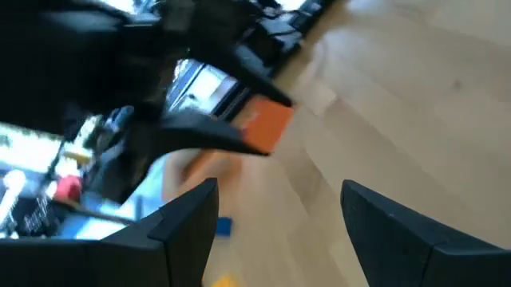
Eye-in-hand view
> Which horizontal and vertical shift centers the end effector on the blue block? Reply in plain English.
6.9 centimeters to the left and 22.8 centimeters down to line up with the blue block.
